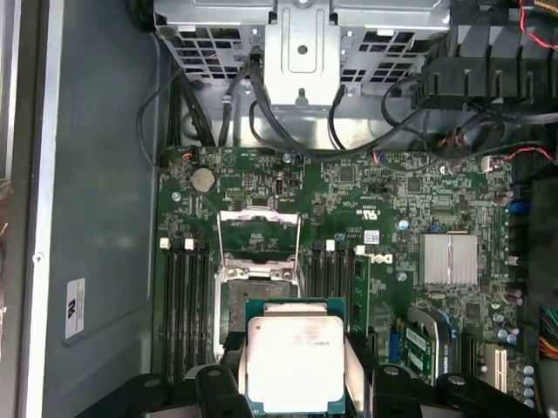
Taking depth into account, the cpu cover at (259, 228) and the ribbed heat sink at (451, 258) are 16 centimeters apart.
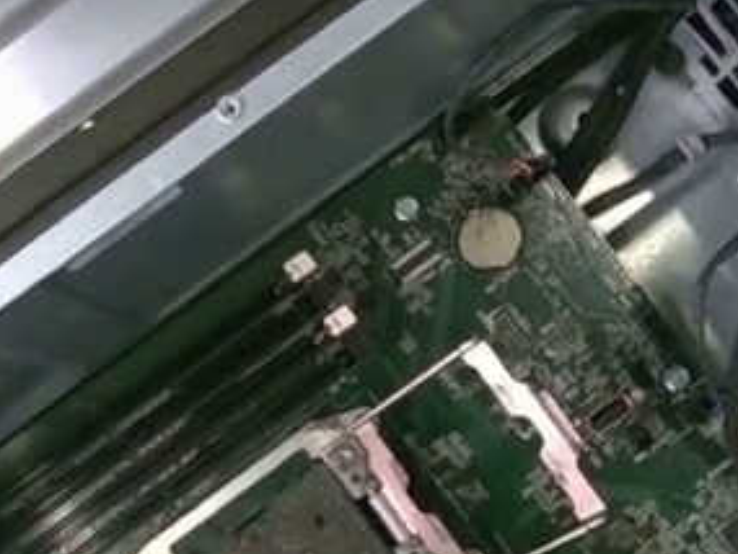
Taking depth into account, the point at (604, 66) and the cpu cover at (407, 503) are 16 centimeters apart.
